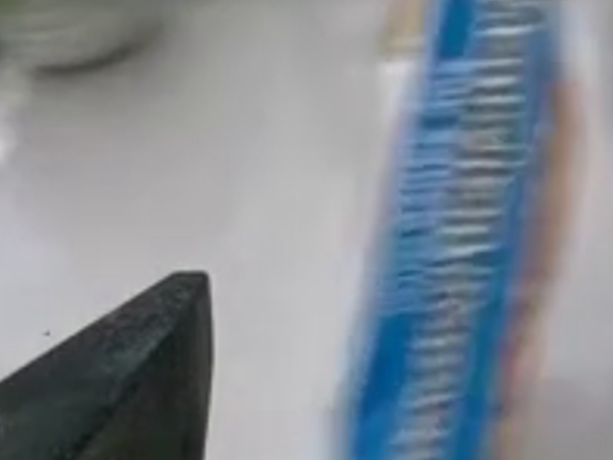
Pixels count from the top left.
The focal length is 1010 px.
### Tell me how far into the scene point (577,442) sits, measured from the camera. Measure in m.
Estimated at 0.279 m.

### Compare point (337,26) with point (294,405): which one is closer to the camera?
The closer one is point (294,405).

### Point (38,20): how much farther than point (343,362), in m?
Looks like 0.143 m.

